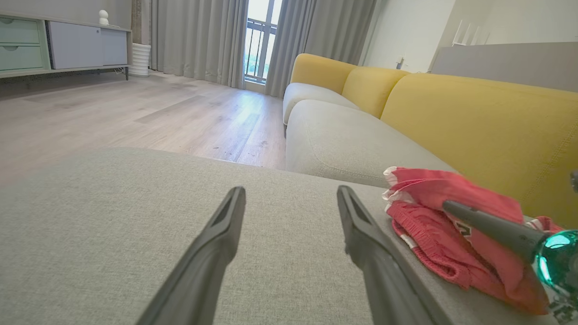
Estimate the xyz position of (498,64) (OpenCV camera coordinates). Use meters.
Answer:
(1.057, -0.498, 1.163)

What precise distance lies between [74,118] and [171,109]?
656 mm

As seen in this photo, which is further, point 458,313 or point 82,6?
point 82,6

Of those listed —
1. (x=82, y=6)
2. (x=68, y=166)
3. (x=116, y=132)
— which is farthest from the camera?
(x=82, y=6)

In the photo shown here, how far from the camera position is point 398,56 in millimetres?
2254

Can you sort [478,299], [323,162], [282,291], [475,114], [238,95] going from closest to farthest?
1. [282,291]
2. [478,299]
3. [323,162]
4. [475,114]
5. [238,95]

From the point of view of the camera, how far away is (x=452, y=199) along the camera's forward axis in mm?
260

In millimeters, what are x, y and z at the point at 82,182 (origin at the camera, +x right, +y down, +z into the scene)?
(-261, 25, 290)

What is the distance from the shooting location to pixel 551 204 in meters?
0.617

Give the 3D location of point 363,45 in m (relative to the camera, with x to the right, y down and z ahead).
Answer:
(1.059, -1.660, 3.393)

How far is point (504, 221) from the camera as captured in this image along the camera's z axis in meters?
0.215

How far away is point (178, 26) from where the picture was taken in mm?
3252

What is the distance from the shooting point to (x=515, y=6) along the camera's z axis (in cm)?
140.9

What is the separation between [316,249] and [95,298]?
0.629ft

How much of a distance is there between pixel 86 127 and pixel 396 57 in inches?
99.07

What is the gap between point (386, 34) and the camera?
266.1 cm

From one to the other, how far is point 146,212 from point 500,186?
90.9cm

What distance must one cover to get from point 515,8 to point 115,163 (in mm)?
2185

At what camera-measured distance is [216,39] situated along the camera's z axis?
11.017 feet

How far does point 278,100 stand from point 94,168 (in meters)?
3.086

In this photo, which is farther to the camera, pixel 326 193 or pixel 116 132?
pixel 116 132

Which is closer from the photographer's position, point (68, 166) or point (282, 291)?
point (282, 291)

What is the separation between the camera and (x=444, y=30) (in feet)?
5.380
